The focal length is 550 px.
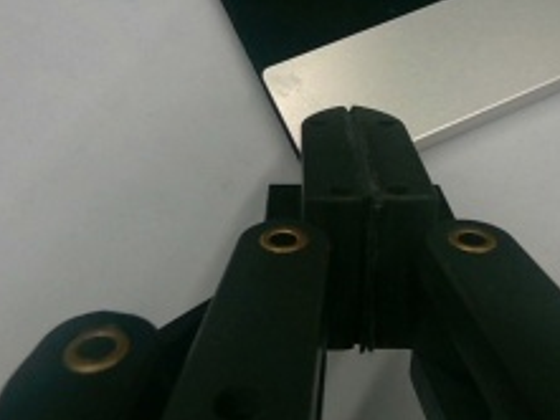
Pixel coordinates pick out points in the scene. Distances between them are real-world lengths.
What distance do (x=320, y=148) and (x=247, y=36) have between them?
0.154 feet

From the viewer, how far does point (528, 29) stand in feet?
0.399

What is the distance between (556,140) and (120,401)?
0.099 meters

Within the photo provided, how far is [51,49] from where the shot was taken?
0.129 metres

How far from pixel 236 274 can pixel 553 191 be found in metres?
0.073

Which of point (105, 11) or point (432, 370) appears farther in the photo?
point (105, 11)

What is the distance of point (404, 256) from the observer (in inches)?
3.18

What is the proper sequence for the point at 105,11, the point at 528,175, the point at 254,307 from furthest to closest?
the point at 105,11 > the point at 528,175 > the point at 254,307

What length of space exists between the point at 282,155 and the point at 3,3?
81 mm

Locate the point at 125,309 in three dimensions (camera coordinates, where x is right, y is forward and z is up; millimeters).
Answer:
(-29, 106, -19)

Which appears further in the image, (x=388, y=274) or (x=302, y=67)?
(x=302, y=67)

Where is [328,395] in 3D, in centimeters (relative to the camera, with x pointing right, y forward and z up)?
(0.8, 9.7, -3.2)

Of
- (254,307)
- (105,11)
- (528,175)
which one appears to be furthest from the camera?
(105,11)

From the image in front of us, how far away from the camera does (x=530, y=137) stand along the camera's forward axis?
0.113 metres

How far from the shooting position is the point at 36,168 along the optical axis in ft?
0.388

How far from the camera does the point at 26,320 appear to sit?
0.349 feet

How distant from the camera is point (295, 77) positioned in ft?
0.377

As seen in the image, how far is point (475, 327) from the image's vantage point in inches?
2.39

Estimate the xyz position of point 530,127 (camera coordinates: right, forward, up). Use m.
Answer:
(0.054, 0.114, 0.018)

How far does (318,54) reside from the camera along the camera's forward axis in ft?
0.370

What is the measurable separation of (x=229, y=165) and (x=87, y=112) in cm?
3.5

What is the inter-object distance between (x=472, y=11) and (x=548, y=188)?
0.045 meters

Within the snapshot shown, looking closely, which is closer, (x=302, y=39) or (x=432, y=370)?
(x=432, y=370)
